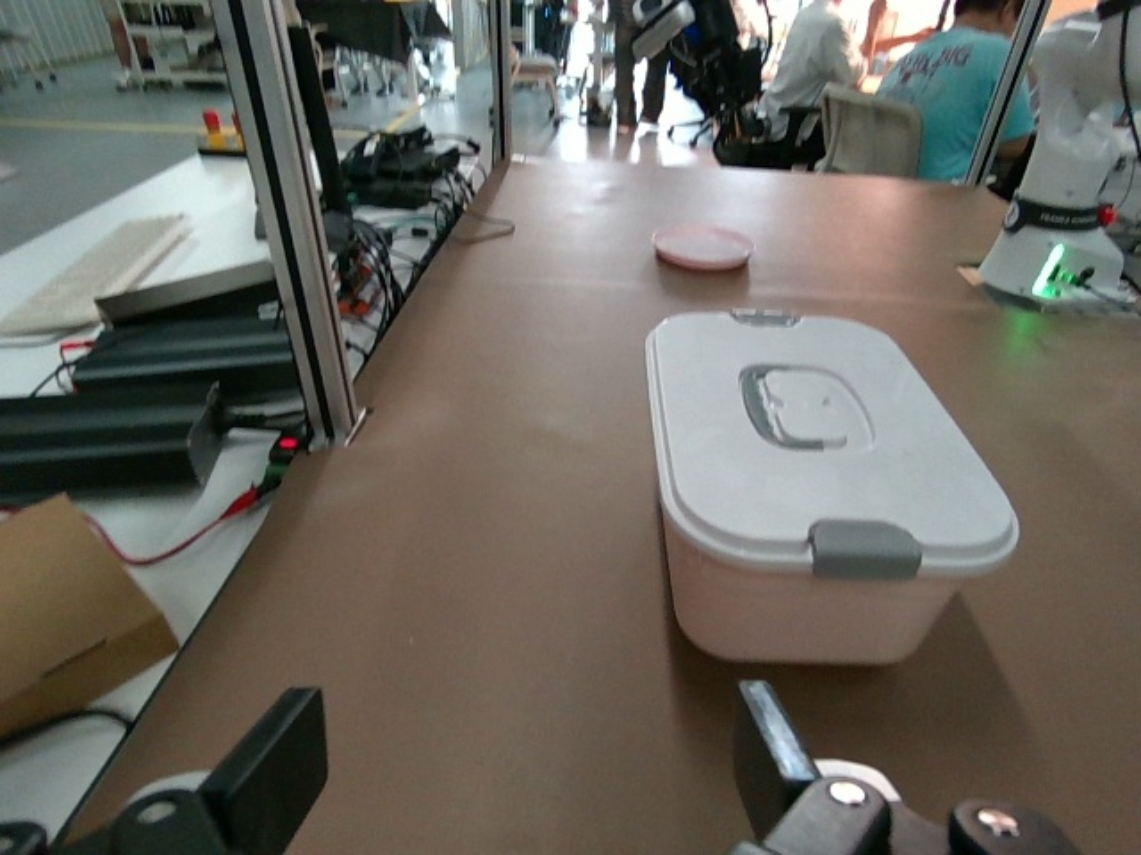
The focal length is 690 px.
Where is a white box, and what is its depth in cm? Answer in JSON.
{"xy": [829, 503], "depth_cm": 45.1}
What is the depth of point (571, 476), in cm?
71.6
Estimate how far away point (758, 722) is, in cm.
12.8
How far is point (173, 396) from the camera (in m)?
0.718
